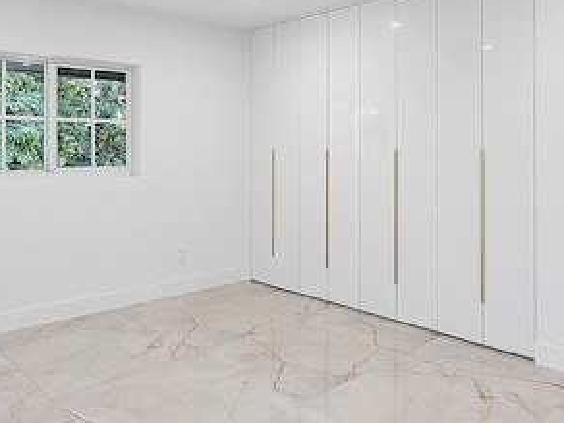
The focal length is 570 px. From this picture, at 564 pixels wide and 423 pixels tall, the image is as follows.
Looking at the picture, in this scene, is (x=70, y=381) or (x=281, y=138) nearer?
(x=70, y=381)

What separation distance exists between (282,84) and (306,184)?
954mm

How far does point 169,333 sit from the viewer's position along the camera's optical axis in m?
4.09

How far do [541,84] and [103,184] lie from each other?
3.27 m

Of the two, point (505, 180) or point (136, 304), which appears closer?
point (505, 180)

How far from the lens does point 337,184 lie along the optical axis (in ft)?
15.4

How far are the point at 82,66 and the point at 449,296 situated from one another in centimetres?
331

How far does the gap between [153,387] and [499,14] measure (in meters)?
3.05

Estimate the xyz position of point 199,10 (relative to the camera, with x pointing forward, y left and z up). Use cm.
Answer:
(463, 69, 170)

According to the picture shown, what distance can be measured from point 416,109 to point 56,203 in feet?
9.09

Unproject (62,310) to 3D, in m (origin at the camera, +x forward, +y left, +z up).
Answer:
(4.36, 1.65, -0.72)

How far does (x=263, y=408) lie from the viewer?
116 inches

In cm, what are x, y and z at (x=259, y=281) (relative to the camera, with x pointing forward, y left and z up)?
(554, 21, -65)

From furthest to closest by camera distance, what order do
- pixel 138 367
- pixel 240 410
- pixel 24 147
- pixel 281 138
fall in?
pixel 281 138 > pixel 24 147 > pixel 138 367 > pixel 240 410

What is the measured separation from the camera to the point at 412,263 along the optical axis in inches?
165

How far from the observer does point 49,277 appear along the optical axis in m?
4.30

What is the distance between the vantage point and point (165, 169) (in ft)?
16.1

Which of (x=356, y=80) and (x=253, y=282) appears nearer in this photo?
(x=356, y=80)

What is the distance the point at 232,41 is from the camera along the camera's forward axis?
17.2ft

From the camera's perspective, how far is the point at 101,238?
4.57m

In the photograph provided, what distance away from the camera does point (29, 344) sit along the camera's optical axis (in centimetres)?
385

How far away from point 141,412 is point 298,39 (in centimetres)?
330

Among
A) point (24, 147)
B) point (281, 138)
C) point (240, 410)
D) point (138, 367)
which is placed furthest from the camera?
point (281, 138)
